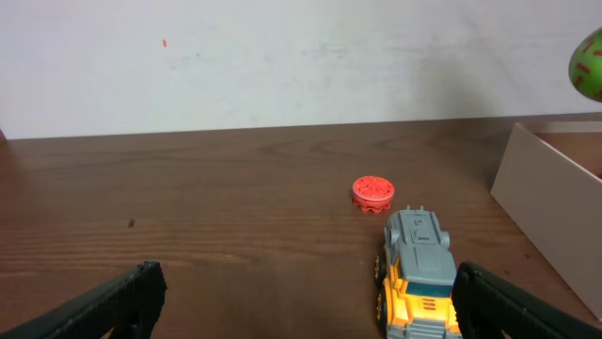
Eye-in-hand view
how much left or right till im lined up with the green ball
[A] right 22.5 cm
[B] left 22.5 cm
[A]
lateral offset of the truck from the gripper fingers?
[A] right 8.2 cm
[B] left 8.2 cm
[A]
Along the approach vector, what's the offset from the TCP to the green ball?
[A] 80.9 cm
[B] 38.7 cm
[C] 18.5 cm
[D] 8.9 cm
[C]
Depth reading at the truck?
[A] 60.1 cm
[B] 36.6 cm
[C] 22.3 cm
[C]
